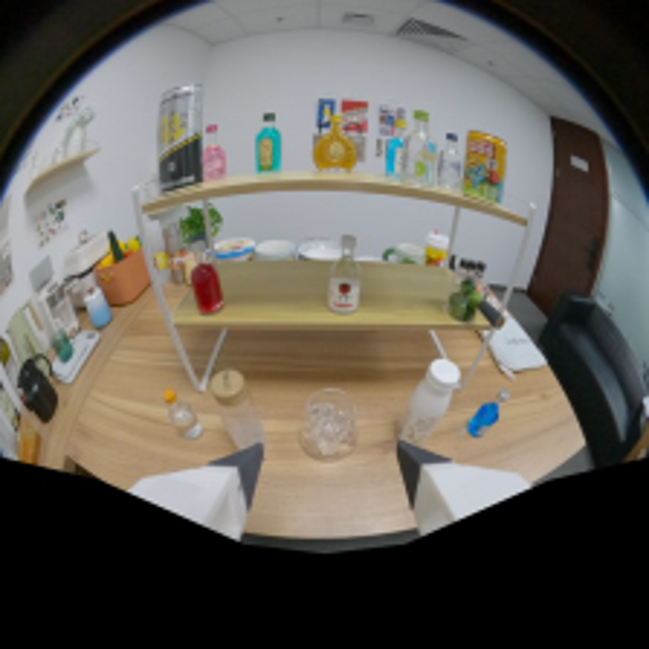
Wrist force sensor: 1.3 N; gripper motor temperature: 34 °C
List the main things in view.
Bottles, two-tier shelf, glass, wooden table, bowls, plant, black chair, door, two gripper jaws
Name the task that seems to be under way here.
Mixing a drink
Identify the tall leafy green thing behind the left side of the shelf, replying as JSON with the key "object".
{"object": "potted plant"}
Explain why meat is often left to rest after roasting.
Resting lets the juices settle back through the meat so that less runs out when it is carved.
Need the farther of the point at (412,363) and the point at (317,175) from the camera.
point at (412,363)
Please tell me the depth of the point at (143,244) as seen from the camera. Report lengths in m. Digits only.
0.231
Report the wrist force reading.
The wrist force sensor reads 1.3 N.
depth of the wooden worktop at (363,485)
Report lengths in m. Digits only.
0.293
